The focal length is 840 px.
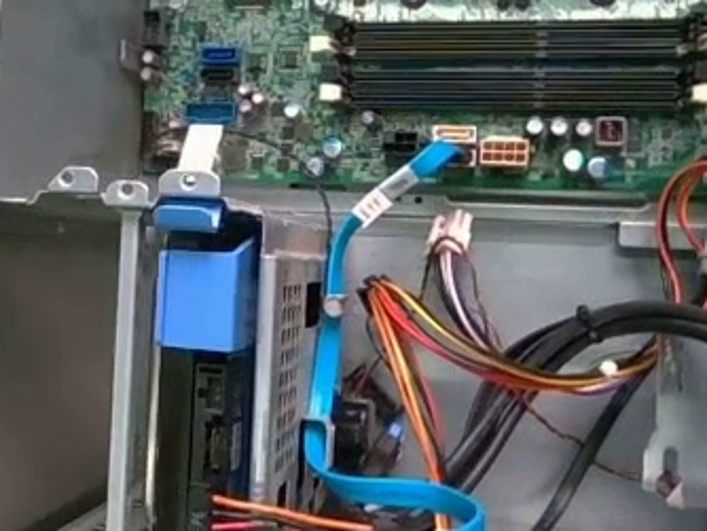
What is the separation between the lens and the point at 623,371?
0.30 m

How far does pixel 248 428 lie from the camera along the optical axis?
23.1 cm

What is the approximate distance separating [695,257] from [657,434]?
75 millimetres

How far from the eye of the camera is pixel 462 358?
287 mm

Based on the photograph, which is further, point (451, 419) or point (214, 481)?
point (451, 419)

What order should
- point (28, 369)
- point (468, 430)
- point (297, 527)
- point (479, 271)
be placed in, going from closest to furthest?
point (297, 527), point (28, 369), point (468, 430), point (479, 271)

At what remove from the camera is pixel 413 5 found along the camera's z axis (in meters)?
0.35

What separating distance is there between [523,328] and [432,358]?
0.130 feet

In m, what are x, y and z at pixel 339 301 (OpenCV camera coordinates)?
(-0.005, 0.013, 0.296)

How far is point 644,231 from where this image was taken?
0.34 meters

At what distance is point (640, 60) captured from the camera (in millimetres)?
331

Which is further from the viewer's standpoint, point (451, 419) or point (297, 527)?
point (451, 419)

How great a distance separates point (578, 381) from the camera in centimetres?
29.2

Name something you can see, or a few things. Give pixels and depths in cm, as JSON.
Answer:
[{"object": "disk", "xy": [206, 417], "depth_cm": 22.3}]

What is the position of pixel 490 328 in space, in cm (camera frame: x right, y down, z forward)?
(5.2, 2.4, 33.0)

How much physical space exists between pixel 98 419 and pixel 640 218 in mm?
236

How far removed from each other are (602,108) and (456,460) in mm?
148

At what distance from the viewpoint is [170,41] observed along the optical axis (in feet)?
1.20
